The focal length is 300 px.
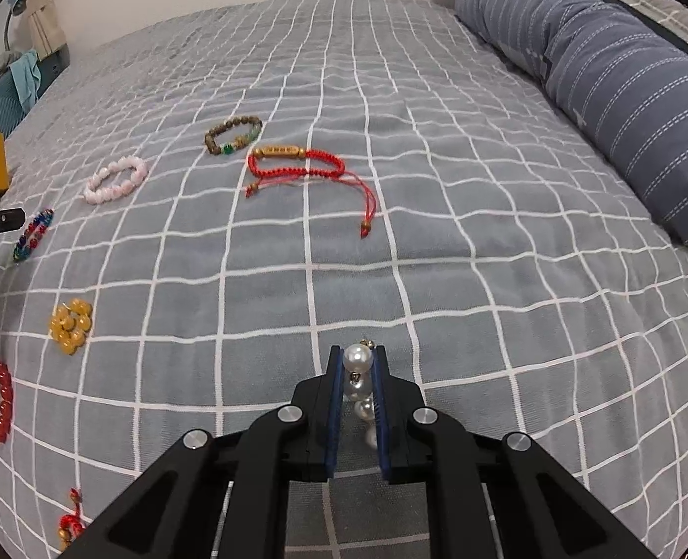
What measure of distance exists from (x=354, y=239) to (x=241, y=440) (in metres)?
0.135

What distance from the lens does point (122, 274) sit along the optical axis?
16.3 cm

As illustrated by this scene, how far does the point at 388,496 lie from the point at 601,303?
18.3 centimetres

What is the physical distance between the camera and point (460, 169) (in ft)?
0.730

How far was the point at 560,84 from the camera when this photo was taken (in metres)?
0.312

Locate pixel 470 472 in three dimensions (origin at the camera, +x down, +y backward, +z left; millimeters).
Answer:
(43, -54, -28)

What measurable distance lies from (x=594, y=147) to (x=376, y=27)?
55.5 cm

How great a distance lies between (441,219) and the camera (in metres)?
0.189

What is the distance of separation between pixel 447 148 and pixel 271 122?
6.69 inches

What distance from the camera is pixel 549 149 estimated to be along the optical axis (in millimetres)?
257

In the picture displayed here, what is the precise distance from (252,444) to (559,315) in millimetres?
179

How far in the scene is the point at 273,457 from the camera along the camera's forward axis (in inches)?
2.43

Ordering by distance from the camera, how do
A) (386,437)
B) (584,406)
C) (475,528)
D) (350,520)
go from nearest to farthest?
1. (475,528)
2. (386,437)
3. (350,520)
4. (584,406)

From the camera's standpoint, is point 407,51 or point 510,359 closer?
point 510,359

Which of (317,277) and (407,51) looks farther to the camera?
(407,51)

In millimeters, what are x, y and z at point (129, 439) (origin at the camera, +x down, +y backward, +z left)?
(82, -112, 113)

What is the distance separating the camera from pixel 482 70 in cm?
43.0

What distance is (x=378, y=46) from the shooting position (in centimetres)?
45.5

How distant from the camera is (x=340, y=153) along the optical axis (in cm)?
23.1

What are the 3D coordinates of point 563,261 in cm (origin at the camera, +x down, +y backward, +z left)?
(-1.3, -17.4, -15.4)

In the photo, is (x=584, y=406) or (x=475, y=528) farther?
(x=584, y=406)

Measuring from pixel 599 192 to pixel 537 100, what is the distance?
0.278 metres

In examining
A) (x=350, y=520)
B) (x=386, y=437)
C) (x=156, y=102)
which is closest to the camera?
(x=386, y=437)
